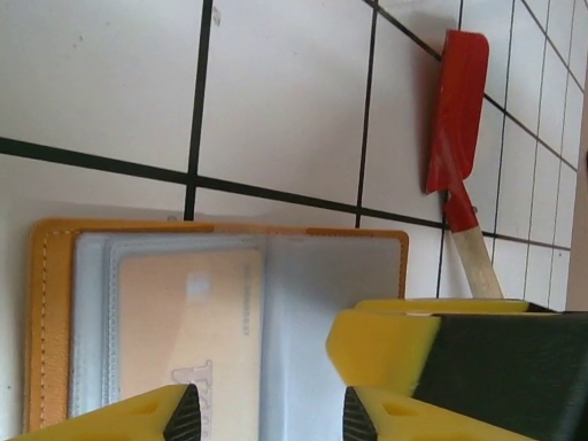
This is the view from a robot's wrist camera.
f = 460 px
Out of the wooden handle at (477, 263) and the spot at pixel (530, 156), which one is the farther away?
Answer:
the spot at pixel (530, 156)
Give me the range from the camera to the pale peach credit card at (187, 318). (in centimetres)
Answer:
~13.7 cm
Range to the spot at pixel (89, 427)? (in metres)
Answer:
~0.068 m
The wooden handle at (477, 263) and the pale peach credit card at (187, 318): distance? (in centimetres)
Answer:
~21.1 cm
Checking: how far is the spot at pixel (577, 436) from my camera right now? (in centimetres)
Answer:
~10.3 cm
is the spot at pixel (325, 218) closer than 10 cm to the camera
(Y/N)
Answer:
N
